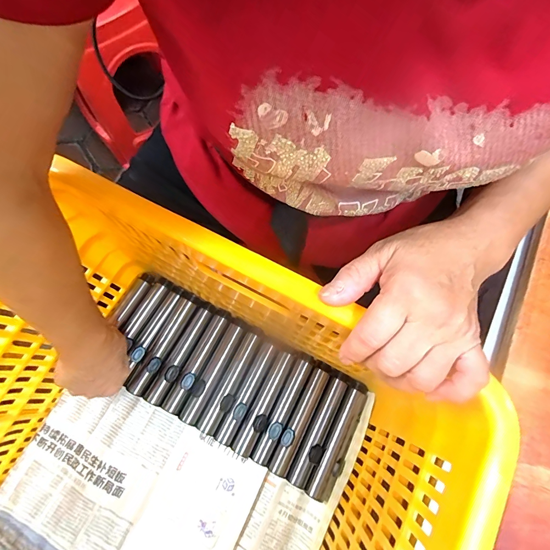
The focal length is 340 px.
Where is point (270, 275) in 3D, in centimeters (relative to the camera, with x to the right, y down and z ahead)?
(-0.3, 0.0, 24.9)

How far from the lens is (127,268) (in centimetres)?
46.8

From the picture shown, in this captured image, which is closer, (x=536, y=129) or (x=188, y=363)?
(x=536, y=129)

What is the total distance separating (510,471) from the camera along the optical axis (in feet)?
0.678

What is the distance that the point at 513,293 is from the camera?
31.0 cm

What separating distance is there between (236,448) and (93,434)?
19.4cm

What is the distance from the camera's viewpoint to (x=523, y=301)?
0.299 m

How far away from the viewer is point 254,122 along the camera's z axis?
0.508 feet

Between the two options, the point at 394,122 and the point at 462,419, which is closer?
the point at 394,122

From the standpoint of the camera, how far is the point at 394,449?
1.154 feet

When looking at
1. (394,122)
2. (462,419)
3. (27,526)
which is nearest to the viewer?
(394,122)

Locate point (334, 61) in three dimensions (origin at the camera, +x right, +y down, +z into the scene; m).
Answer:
(0.024, -0.087, 0.139)

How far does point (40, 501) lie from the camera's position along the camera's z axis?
42.9 centimetres

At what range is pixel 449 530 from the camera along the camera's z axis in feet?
0.685

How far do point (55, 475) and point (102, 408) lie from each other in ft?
0.310

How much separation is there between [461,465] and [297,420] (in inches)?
9.75

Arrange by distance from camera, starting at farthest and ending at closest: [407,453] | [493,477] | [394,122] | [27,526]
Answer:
[27,526]
[407,453]
[493,477]
[394,122]

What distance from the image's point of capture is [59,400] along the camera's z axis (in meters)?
0.466

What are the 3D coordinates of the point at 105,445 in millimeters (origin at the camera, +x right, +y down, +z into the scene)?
(-223, 224, 447)

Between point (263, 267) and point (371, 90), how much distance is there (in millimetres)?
136

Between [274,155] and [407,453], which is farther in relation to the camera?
[407,453]

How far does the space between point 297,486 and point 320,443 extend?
0.059 metres

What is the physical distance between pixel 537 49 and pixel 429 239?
110 millimetres
